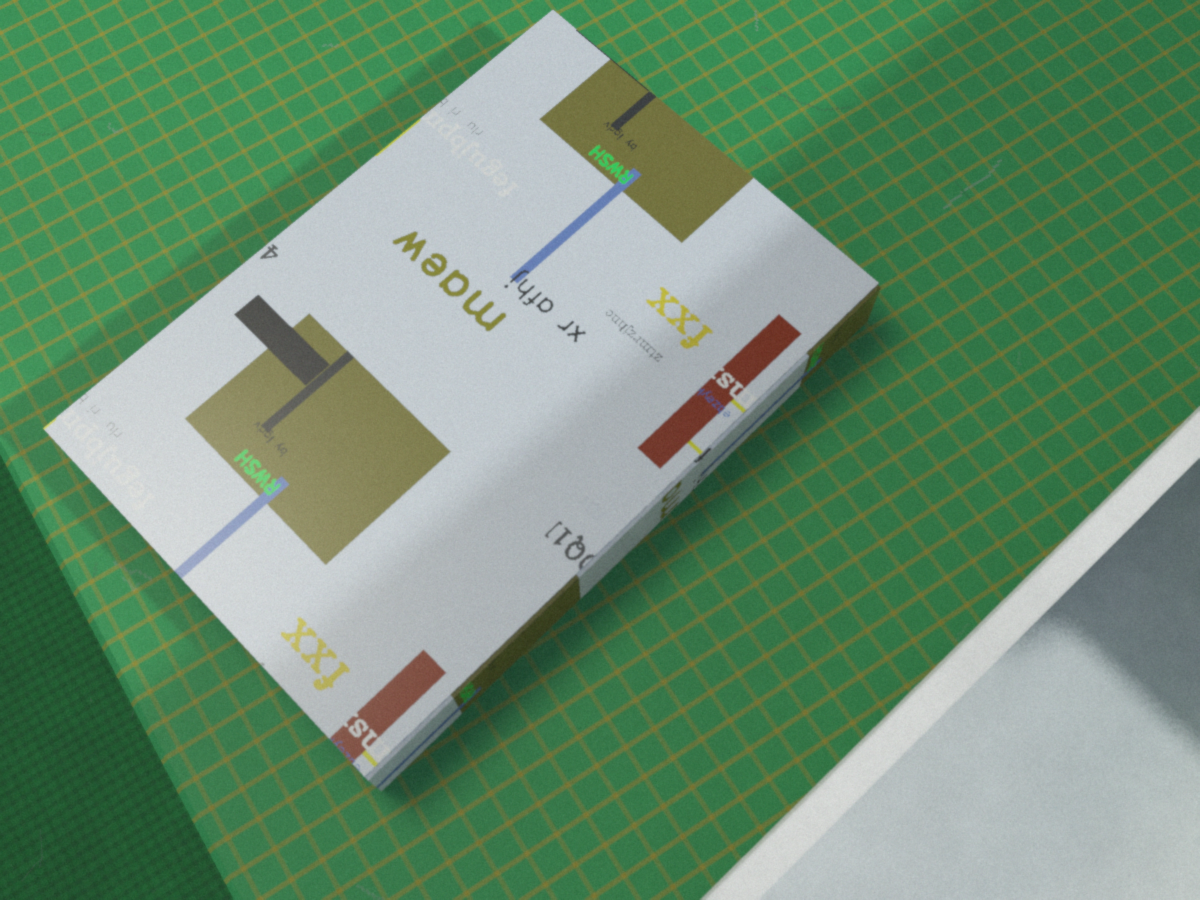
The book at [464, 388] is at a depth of 36 centimeters.
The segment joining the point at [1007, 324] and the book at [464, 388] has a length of 15 centimeters.
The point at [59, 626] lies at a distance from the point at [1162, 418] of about 112 centimeters.
